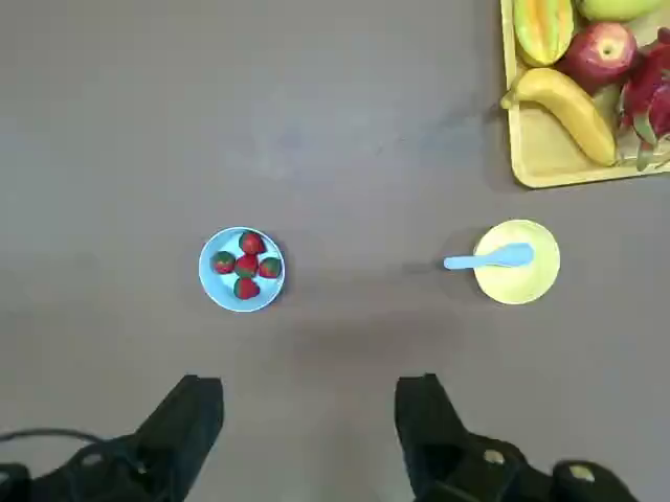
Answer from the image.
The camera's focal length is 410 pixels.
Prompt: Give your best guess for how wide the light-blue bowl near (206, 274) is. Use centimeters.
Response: 12.2 centimeters

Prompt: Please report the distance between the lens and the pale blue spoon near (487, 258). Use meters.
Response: 0.559 meters

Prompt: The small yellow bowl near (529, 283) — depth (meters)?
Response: 0.579 meters

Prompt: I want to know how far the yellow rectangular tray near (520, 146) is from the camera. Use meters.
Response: 0.552 meters

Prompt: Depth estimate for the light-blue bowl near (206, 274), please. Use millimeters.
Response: 570 millimeters

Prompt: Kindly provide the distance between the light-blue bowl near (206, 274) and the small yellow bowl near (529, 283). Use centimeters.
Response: 46.0 centimeters

